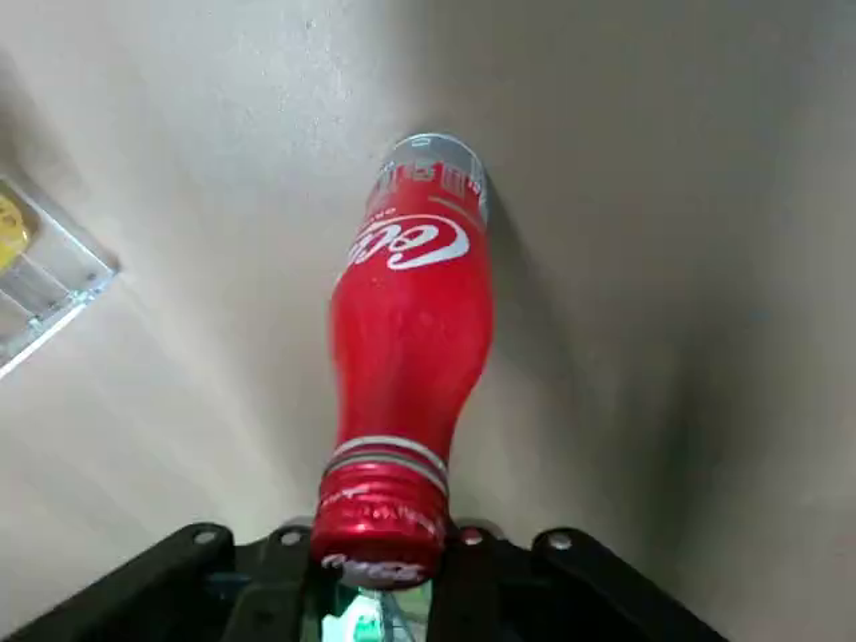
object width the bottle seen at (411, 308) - 4.1 cm
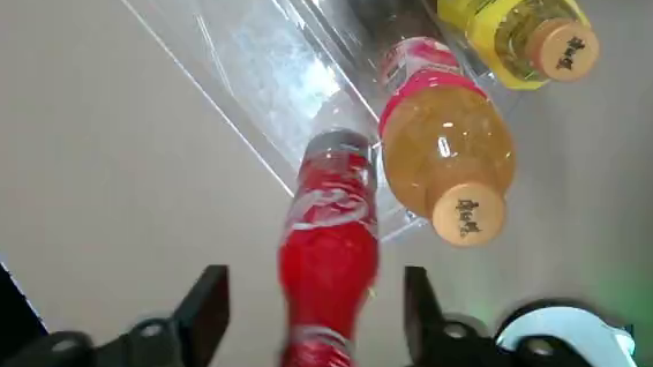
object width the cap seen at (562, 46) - 3.3 cm
